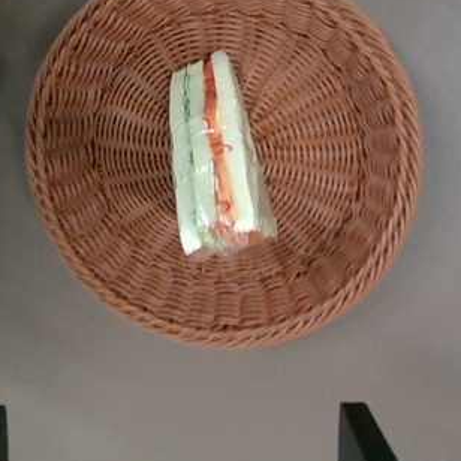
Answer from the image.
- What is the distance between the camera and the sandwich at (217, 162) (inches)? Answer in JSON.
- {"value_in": 14.6}
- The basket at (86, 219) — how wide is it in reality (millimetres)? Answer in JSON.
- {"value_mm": 287}
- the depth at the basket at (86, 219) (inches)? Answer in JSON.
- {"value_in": 18.3}
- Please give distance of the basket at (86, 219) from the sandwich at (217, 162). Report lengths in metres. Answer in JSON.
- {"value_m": 0.153}
